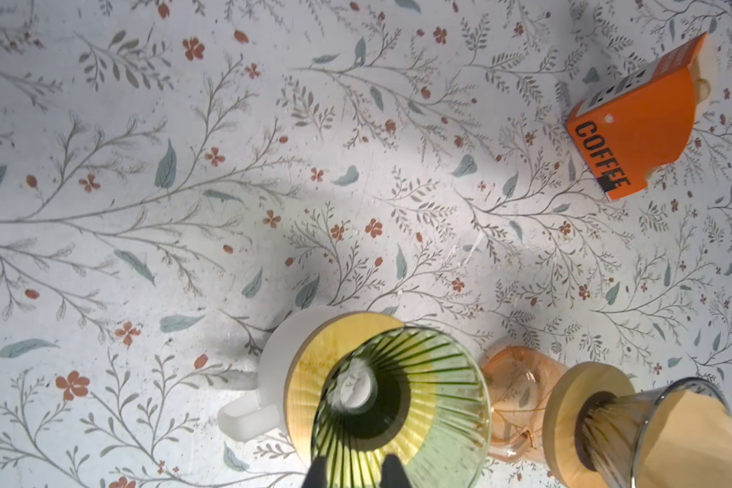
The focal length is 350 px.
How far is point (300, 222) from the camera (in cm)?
30.0
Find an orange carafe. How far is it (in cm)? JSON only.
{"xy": [512, 391], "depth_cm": 37.0}
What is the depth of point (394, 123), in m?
0.333
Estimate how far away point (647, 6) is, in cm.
46.6
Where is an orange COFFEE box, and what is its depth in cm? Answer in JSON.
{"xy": [630, 123], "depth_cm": 36.0}
